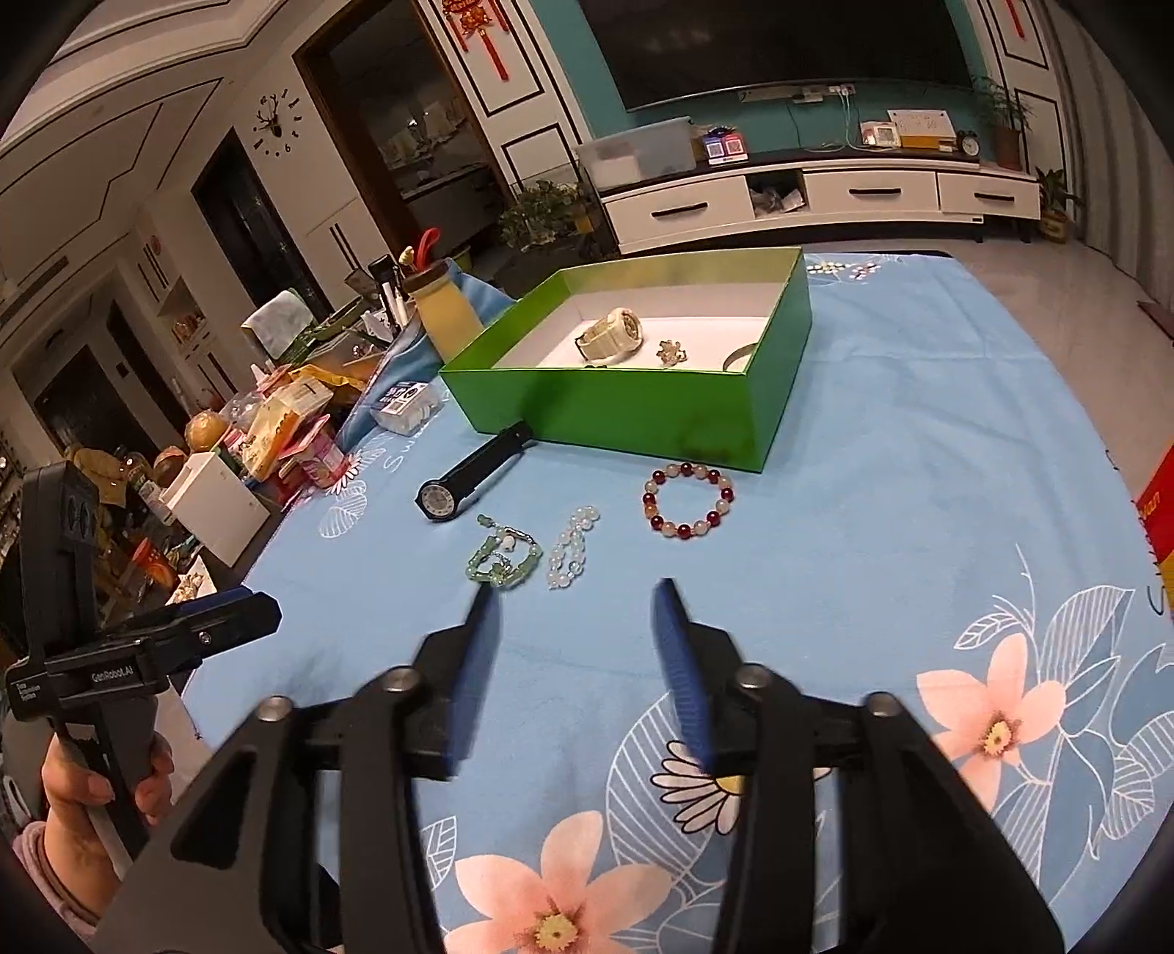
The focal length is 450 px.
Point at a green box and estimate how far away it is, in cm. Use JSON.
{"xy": [679, 412], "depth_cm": 26.5}
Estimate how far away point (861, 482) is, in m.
0.230
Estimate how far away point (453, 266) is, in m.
0.574
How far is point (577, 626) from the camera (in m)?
0.238
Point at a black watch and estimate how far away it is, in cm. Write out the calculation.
Pixel: (442, 494)
Endpoints: (422, 511), (533, 436)
Size in pixels = √((533 - 422)² + (511 - 436)²) = 134 px
Real size ≈ 10.8 cm
Depth = focal length × real size / size in pixels = 450 × 10.8 / 134 = 36.3 cm
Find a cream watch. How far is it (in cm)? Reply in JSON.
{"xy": [617, 336], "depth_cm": 40.5}
